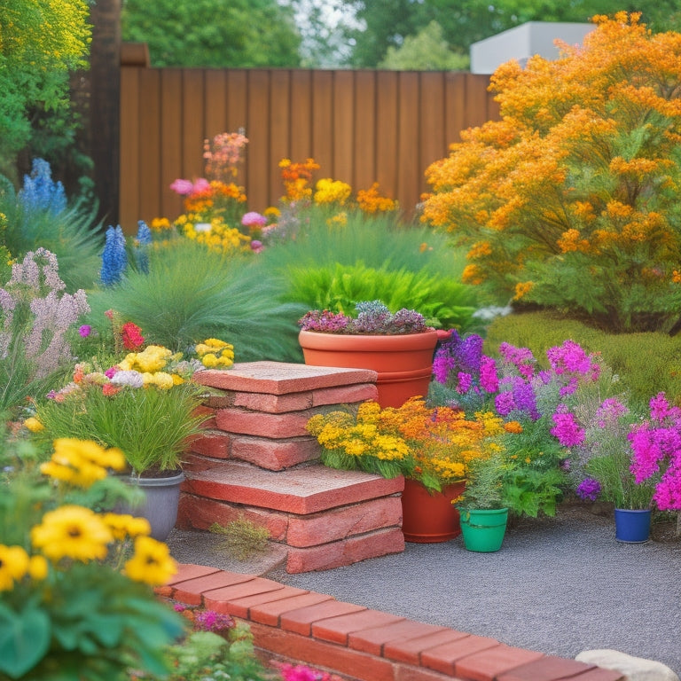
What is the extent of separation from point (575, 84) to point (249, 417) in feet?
10.0

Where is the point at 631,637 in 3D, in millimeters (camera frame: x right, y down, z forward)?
(875, 894, 2973)

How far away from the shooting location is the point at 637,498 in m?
4.03

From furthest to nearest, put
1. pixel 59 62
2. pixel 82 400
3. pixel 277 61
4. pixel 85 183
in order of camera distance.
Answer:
1. pixel 277 61
2. pixel 85 183
3. pixel 59 62
4. pixel 82 400

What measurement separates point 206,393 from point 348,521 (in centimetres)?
86

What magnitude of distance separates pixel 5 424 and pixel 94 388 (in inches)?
19.2

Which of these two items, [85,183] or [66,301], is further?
[85,183]

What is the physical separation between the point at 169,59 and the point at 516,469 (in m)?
15.1

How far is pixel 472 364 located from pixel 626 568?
1.48 metres

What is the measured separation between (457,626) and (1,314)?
9.40 feet

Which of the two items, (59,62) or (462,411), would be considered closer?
(462,411)

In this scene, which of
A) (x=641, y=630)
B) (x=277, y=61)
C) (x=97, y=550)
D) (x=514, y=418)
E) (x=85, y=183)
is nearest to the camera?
(x=97, y=550)

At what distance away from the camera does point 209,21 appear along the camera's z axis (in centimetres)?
1753

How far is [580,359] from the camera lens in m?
4.61

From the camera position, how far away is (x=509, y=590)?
3.40 meters

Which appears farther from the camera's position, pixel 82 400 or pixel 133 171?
pixel 133 171

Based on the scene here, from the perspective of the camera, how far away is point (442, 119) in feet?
32.0

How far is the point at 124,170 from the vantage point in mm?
9492

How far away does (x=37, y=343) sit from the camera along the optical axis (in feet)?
14.1

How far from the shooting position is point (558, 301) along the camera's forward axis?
5.77m

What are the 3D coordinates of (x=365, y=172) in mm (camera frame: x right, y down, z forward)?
(249, -1654, 9742)

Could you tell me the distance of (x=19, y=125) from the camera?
611 centimetres

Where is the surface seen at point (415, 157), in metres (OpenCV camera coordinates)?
(0.74, -1.81, 9.79)
